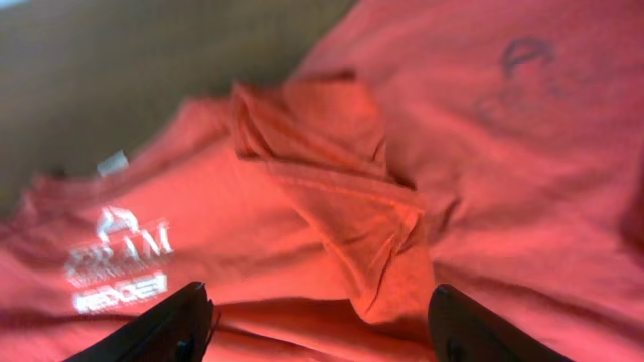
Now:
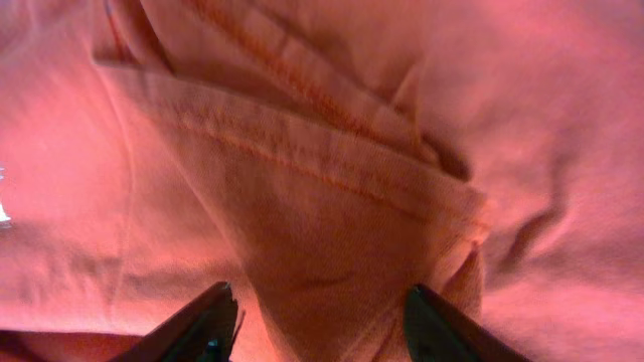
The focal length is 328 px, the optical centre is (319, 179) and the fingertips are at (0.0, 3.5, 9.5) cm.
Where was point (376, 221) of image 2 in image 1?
[375, 210]
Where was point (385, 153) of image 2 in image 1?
[375, 181]
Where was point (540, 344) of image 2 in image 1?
[467, 267]
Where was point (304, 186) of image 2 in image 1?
[343, 200]
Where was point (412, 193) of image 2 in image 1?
[388, 196]
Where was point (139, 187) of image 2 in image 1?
[255, 219]
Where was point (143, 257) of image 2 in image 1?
[262, 252]
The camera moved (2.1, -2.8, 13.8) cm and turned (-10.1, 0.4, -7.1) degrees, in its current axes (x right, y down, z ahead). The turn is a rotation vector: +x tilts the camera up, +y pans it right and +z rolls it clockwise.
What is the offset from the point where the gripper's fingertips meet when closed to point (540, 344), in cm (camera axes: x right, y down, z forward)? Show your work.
Match in image 1: (467, 267)
Lens distortion: small
Without the rotation = (467, 267) rotated by (10.1, -0.4, 7.1) degrees = (451, 224)
Disparity in y = 224 - 344 = -120 px
Pixels from centre = 224 - 179 = 45 px
Depth = (focal length · move down - pixels from centre · move ahead) / disparity = (328 · (-2.8) - 45 · 13.8) / (-120) = (-918.4 - 621) / (-120) = -1539.4 / (-120) = 12.8 cm
Right of the camera ≈ 8.8 cm
Down from the camera ≈ 6.5 cm
Offset = (right, down, depth) - fingertips = (8.8, 6.5, 12.8) - (0.0, 3.5, 9.5) = (8.8, 3.0, 3.3) cm
Between the fingers? no
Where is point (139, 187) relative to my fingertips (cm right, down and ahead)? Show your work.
Match in image 1: (255, 219)
Lens distortion: small
Without the rotation = (255, 219) rotated by (10.1, -0.4, 7.1) degrees = (252, 153)
Disparity in x = 252 - 139 = 113 px
Pixels from centre = 252 - 319 = -67 px
Depth = (focal length · move right - pixels from centre · move ahead) / disparity = (328 · 2.1 - (-67) · 13.8) / 113 = (688.8 - (-924.6)) / 113 = 1613.4 / 113 = 14.3 cm
Right of the camera = (x - centre x) · depth / focal length = (139 - 319) · 14.3 / 328 = -7.8 cm
Down from the camera = (y - centre y) · depth / focal length = (187 - 179) · 14.3 / 328 = 0.3 cm
Offset = (right, down, depth) - fingertips = (-7.8, 0.3, 14.3) - (0.0, 3.5, 9.5) = (-7.8, -3.2, 4.8) cm
Between the fingers? no
